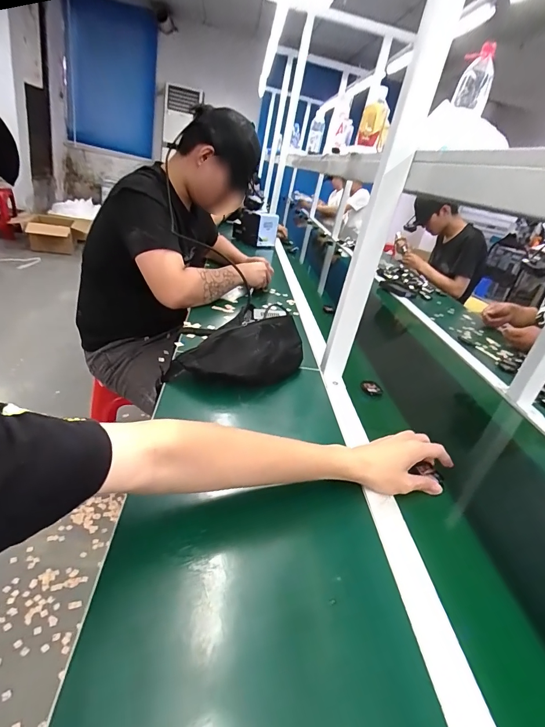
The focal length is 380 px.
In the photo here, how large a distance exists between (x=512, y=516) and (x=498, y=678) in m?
0.474

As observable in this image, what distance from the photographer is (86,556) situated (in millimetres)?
1116

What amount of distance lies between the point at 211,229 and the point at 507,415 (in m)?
0.974

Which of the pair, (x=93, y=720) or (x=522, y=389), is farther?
(x=522, y=389)

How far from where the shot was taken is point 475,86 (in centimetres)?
99.8

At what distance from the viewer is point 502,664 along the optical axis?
1.151 m

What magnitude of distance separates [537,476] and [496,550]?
0.885 feet

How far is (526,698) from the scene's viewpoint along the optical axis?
3.589ft

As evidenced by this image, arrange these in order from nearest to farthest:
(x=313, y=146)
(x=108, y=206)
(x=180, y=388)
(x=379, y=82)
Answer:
(x=180, y=388) → (x=108, y=206) → (x=313, y=146) → (x=379, y=82)

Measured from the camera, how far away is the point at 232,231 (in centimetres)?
204.4

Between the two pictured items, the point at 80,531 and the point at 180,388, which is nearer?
the point at 180,388

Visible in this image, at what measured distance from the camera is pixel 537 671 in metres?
1.103

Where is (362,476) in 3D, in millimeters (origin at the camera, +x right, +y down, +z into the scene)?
(115, 146, 491)

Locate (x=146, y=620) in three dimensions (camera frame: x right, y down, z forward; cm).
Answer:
(-10.9, 22.2, 33.0)

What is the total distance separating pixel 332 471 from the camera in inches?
18.65

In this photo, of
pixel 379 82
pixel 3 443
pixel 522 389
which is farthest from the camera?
pixel 379 82

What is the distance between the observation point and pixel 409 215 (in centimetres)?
200.4

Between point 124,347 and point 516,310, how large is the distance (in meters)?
1.367

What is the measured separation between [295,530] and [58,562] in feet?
3.197

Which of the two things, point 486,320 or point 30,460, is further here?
point 486,320

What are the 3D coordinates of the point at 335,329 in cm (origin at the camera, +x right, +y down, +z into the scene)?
(12.4, -6.6, 74.4)

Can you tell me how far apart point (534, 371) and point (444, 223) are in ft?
4.846

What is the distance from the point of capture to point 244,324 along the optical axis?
0.730 meters
